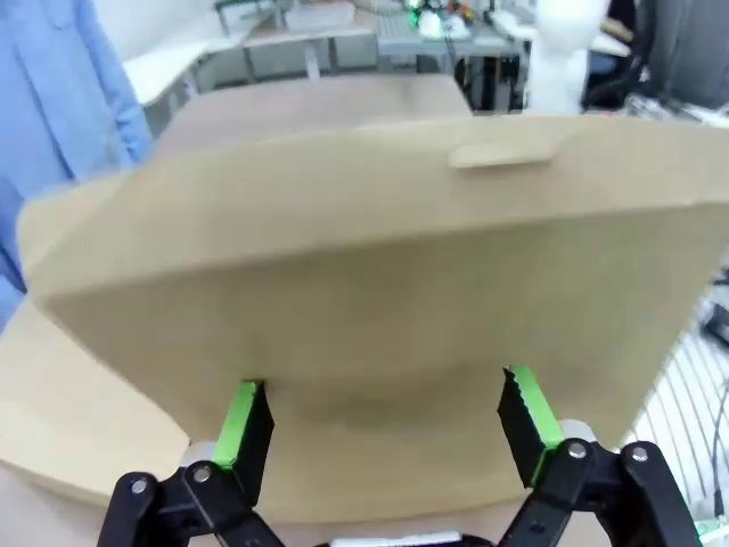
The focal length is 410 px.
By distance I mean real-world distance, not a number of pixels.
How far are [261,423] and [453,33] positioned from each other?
1.92 meters

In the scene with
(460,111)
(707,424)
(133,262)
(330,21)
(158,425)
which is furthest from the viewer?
(330,21)

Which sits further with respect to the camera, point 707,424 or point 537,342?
point 707,424

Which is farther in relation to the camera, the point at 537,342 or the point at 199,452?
the point at 537,342

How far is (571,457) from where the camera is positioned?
87mm

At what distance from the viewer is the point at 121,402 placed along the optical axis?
1.106 ft

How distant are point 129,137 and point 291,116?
0.32 metres

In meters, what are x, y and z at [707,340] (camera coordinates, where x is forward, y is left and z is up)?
(0.499, -0.557, -0.098)

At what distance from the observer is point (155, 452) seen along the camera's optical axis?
0.30 metres

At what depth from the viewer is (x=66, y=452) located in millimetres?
295

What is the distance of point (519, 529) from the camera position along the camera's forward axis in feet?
0.22

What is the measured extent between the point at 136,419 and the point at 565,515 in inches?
14.50

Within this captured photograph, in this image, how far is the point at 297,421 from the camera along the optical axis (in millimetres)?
151

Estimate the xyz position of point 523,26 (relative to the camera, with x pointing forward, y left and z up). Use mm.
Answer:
(1645, -774, 1230)

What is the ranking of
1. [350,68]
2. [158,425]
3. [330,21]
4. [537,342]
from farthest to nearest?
[350,68]
[330,21]
[158,425]
[537,342]

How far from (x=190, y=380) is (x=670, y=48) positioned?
12.252ft

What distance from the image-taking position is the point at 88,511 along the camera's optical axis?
0.850 feet

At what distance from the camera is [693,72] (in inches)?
77.97

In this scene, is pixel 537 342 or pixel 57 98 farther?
pixel 57 98

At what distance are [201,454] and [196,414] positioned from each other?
5.0 cm

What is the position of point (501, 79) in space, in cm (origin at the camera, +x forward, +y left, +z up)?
(171.8, -64.7, 94.4)

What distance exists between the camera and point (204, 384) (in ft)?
0.43

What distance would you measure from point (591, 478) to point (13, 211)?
62.5 cm
